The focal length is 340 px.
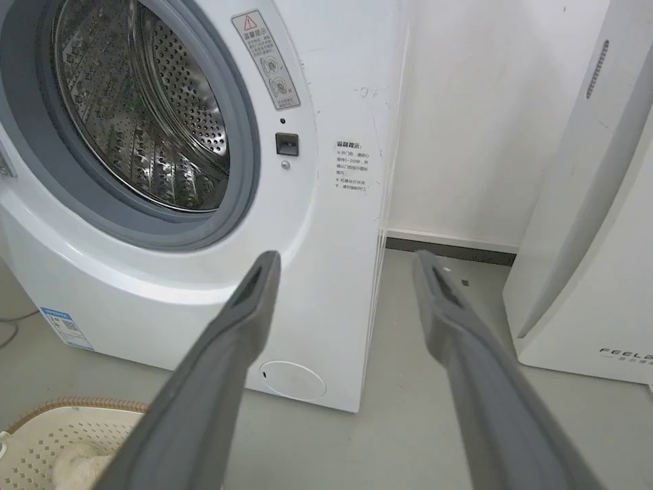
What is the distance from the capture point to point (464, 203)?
0.856 m

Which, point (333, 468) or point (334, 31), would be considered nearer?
point (334, 31)

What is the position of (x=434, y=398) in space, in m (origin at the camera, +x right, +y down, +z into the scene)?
(0.203, 0.286, 0.618)

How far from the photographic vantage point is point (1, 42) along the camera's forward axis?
1.151 feet

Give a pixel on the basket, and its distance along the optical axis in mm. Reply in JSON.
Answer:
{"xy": [63, 436], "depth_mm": 478}

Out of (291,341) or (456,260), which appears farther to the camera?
(456,260)

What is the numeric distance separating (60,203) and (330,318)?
1.347 ft

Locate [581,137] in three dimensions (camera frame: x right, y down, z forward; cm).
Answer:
(39.5, -16.7, 49.2)

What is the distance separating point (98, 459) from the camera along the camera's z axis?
47.5cm

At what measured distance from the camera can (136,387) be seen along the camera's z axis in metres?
0.644

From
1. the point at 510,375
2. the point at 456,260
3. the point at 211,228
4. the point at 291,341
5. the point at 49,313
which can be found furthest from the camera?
the point at 456,260

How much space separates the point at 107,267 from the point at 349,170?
427 millimetres

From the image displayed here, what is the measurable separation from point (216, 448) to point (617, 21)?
2.119 ft

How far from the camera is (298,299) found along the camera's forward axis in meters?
0.432

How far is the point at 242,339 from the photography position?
81 millimetres

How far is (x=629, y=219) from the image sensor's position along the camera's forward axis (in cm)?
41.9

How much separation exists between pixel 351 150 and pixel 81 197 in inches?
15.62

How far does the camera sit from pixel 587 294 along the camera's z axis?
1.654ft
